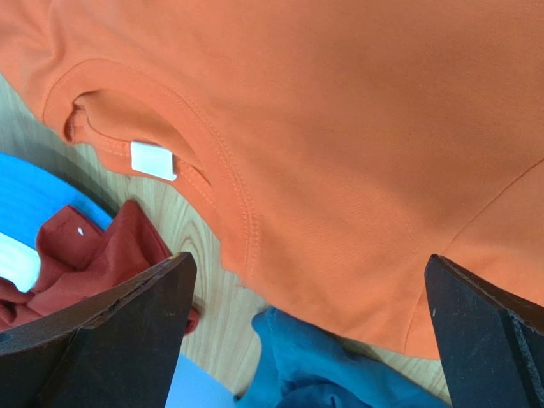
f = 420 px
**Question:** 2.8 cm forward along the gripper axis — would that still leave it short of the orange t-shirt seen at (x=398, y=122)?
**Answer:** yep

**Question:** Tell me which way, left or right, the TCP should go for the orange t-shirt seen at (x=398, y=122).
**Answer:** Looks like right.

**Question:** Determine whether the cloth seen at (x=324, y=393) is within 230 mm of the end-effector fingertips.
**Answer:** yep

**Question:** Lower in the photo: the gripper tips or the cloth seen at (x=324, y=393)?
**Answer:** The cloth seen at (x=324, y=393) is lower in the photo.

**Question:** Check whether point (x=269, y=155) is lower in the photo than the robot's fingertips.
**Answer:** Nope.

